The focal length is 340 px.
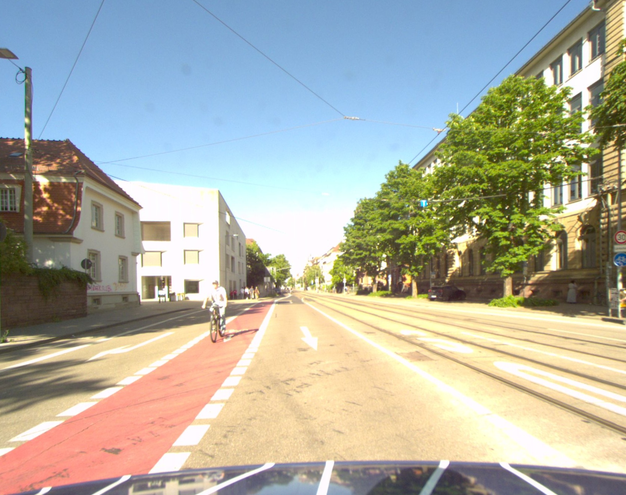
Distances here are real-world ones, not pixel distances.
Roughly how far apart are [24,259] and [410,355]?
15084 mm

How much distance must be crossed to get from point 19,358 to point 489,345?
12718 millimetres

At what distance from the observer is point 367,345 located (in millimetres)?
8994

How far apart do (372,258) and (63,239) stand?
38.6m

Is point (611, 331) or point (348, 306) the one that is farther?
point (348, 306)

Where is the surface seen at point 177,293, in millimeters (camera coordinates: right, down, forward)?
(-15254, 5333, 39167)

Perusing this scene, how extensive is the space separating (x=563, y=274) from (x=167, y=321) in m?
26.9

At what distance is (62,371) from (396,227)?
30933mm

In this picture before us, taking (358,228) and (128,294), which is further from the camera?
(358,228)

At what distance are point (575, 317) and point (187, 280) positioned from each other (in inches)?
1530

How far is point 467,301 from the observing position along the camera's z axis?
30.0 meters

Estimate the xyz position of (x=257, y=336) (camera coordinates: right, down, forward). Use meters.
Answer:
(-1.88, 3.10, 11.60)

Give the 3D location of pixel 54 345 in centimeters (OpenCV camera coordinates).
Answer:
(-847, 328, 1133)

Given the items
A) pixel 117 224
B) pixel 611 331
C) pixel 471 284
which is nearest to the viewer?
pixel 611 331

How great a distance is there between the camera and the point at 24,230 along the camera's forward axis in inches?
662

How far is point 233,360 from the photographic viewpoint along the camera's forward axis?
778 centimetres

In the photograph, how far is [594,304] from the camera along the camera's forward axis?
20.0 m

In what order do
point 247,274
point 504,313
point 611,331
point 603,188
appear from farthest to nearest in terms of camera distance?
point 247,274, point 603,188, point 504,313, point 611,331

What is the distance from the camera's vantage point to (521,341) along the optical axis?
29.7 feet

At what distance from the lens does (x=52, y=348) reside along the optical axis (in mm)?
10666

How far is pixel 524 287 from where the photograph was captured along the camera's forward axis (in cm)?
2746

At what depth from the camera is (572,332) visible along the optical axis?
35.4 feet

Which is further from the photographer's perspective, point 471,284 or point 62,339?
point 471,284
